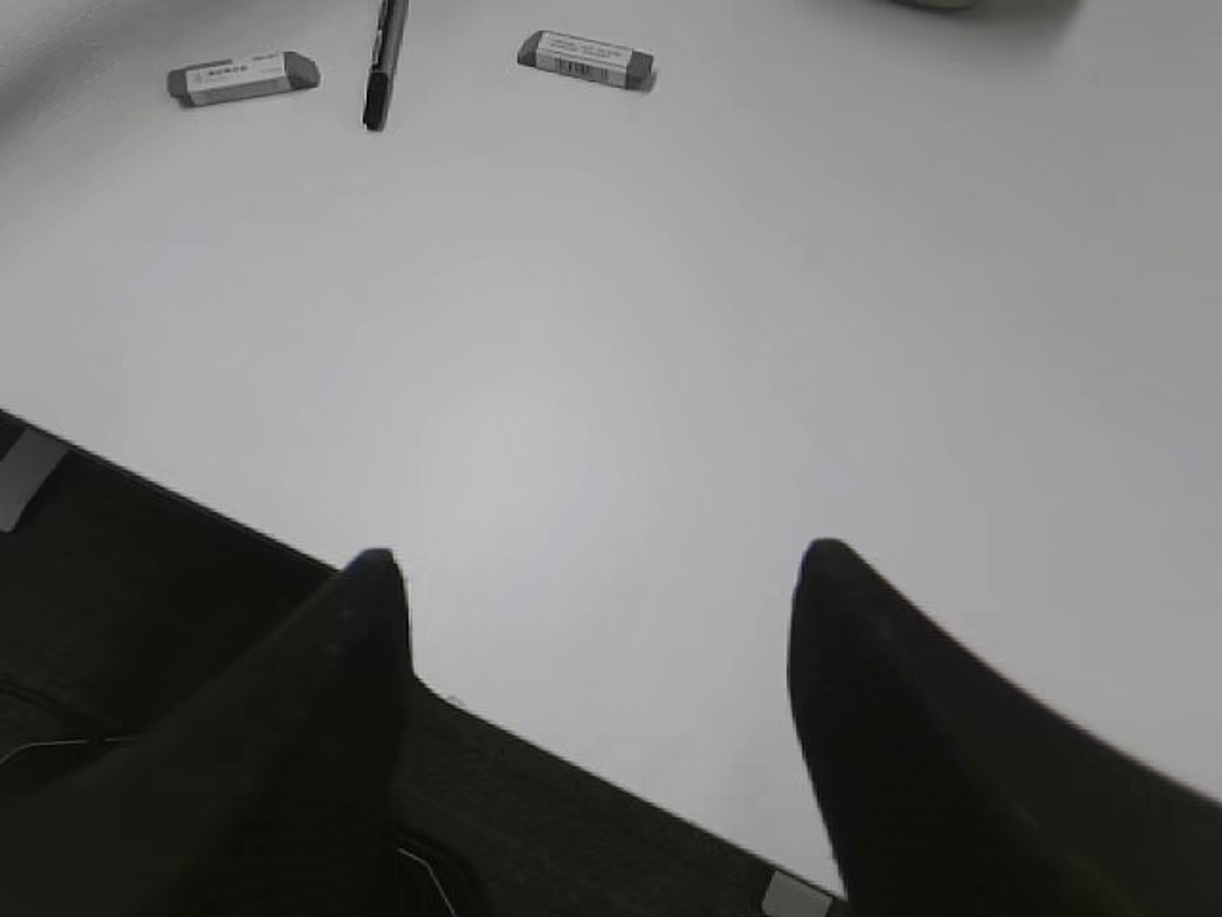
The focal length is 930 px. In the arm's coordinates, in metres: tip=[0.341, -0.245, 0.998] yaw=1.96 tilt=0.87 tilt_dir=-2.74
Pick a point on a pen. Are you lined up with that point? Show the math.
Pen: at (388, 65)
Going straight down, the gripper lands at: (610, 777)
Gap right in the image ≈ -0.097 m
Gap up in the image ≈ 0.311 m
Image right, in the arm's axes = (cos(yaw), sin(yaw)) = (cos(1.96), sin(1.96)) = (-0.379, 0.925)
Image up, in the arm's axes = (-sin(yaw), cos(yaw)) = (-0.925, -0.379)
Move = gap right · image right + gap up · image up = -0.097 · (-0.379, 0.925) + 0.311 · (-0.925, -0.379) = (-0.251, -0.208) m
New position = tip + move = (0.341, -0.245) + (-0.251, -0.208) = (0.090, -0.453) m
Length of the move = √((-0.251)² + (-0.208)²) = 0.326 m
Lined up (within 0.02 m)? 0.326 ≥ 0.02, so no
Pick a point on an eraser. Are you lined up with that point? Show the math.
Eraser: at (264, 75)
Going straight down, the gripper lands at: (610, 777)
Gap right in the image ≈ -0.152 m
Gap up in the image ≈ 0.301 m
Image right, in the arm's axes = (cos(yaw), sin(yaw)) = (cos(1.96), sin(1.96)) = (-0.379, 0.925)
Image up, in the arm's axes = (-sin(yaw), cos(yaw)) = (-0.925, -0.379)
Move = gap right · image right + gap up · image up = -0.152 · (-0.379, 0.925) + 0.301 · (-0.925, -0.379) = (-0.221, -0.255) m
New position = tip + move = (0.341, -0.245) + (-0.221, -0.255) = (0.120, -0.500) m
Length of the move = √((-0.221)² + (-0.255)²) = 0.337 m
Lined up (within 0.02 m)? 0.337 ≥ 0.02, so no
